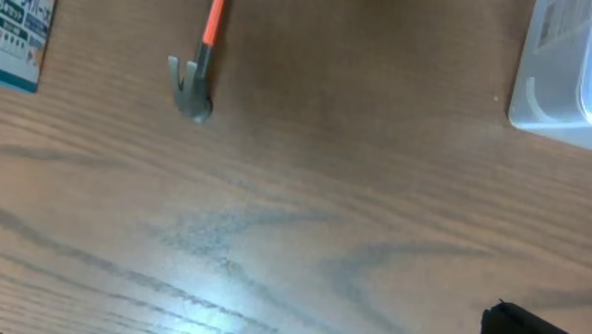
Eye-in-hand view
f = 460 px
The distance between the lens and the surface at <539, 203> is 315 millimetres.
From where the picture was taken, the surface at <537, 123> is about 280 millimetres away.
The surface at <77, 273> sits 297 millimetres from the camera.
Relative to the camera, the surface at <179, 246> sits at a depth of 301 millimetres.
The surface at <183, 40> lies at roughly 303 millimetres from the camera.
